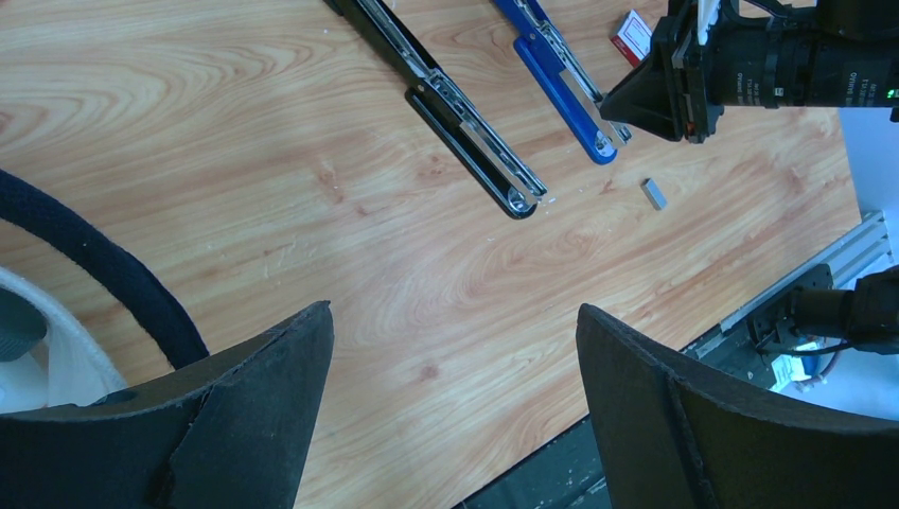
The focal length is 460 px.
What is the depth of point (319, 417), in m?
0.338
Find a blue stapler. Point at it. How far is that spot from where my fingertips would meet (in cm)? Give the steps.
Where the fingertips would meet: pixel (453, 312), depth ≈ 14.9 cm
Blue stapler: pixel (541, 47), depth ≈ 41.5 cm
Ahead = object depth - fingertip depth = 41.5 - 14.9 = 26.6 cm
Right of the fingertips ≈ 7.7 cm
Down from the fingertips ≈ -21.0 cm
Distance = sqrt(ahead^2 + right^2 + down^2) = sqrt(26.6^2 + 7.7^2 + (-21.0)^2) = 34.8 cm
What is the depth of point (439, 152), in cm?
38.8
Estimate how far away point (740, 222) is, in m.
0.577
